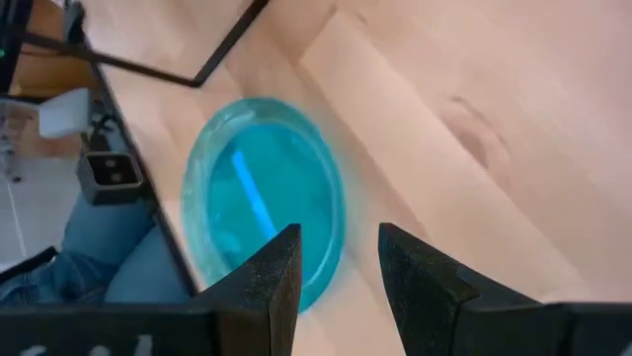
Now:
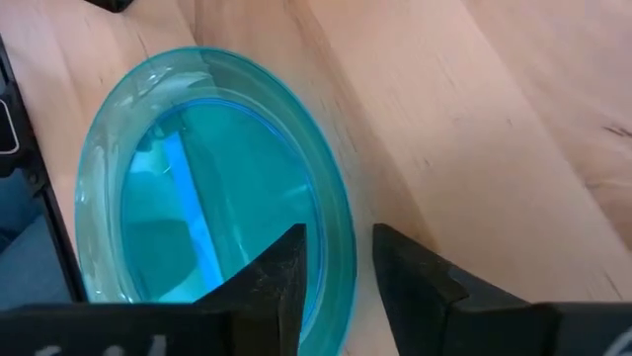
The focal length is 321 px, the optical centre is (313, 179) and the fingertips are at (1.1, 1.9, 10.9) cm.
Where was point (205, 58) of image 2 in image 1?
[250, 105]
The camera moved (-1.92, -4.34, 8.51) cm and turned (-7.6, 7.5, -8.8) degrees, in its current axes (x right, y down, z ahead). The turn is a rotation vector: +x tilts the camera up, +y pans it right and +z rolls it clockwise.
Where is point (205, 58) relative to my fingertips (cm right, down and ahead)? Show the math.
In image 1: (250, 105)
Lens distortion: small
Corrected for the turn = (250, 105) rotated by (7.6, -7.5, 8.8) degrees = (218, 42)
Shift in y = 42 − 58 = -16 px
Pixels from centre = 42 − 179 = -137 px
Depth = (focal length × move down − pixels from centre × move ahead) / shift = (321 × (-4.34) − (-137) × 8.51) / (-16) = (-1393.14 − (-1165.87)) / (-16) = -227.27 / (-16) = 14.2 cm
Right of the camera = (x − centre x) × depth / focal length = (205 − 313) × 14.2 / 321 = -4.8 cm
Down from the camera = (y − centre y) × depth / focal length = (58 − 179) × 14.2 / 321 = -5.4 cm
Offset = (right, down, depth) − fingertips = (-4.8, -5.4, 14.2) − (1.1, 1.9, 10.9) = (-5.9, -7.3, 3.3) cm
Between the fingers? no
